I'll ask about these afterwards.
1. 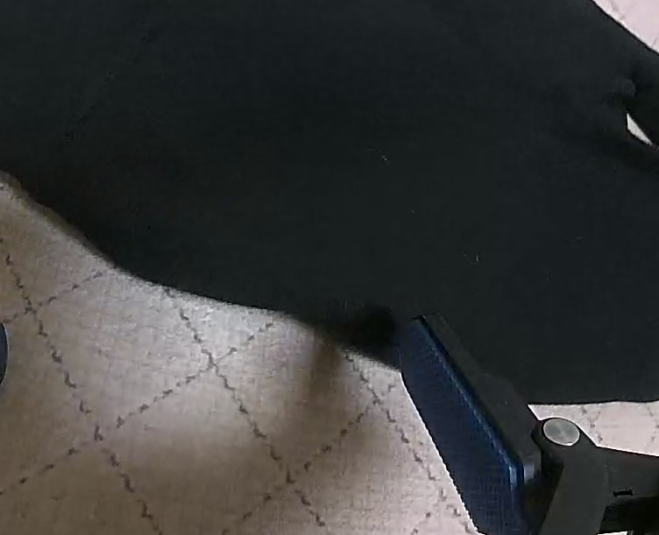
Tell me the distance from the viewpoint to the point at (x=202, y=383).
12.9 cm.
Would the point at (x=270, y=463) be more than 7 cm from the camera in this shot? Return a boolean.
True
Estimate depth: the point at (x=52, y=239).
12.6 cm.
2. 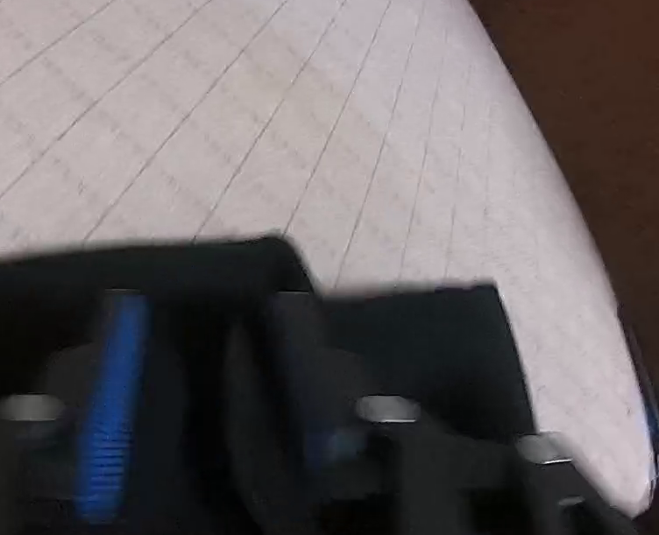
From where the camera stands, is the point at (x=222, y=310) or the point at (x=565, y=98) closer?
The point at (x=222, y=310).
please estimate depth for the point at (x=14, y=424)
6.7 cm.
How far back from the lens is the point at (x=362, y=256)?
28.4 cm.
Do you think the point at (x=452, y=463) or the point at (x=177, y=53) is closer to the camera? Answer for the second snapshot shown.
The point at (x=452, y=463).
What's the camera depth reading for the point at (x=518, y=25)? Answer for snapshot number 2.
66.0 cm.
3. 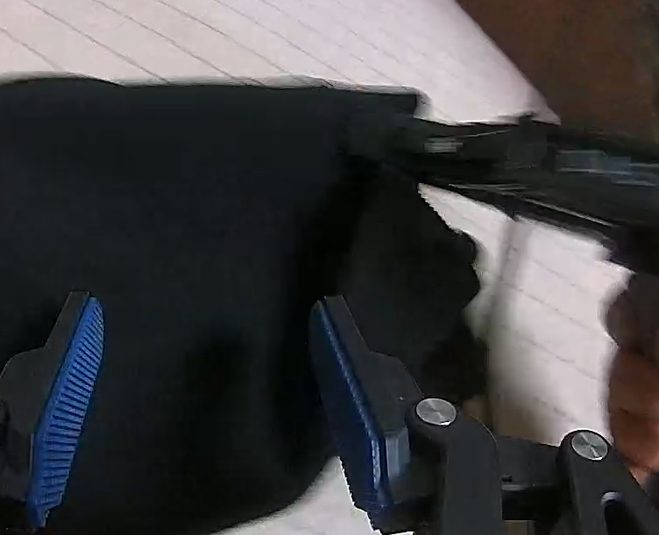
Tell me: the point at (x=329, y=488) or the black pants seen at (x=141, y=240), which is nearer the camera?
The black pants seen at (x=141, y=240).
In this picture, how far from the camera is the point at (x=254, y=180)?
18.0 cm.
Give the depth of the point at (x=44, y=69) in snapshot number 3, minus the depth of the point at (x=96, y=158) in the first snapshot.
11.2 cm.
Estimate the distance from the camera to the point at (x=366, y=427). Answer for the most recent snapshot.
8.5 cm.
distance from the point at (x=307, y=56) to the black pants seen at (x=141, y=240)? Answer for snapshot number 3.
24.7 cm.
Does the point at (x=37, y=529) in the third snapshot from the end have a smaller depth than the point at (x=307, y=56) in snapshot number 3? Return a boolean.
True
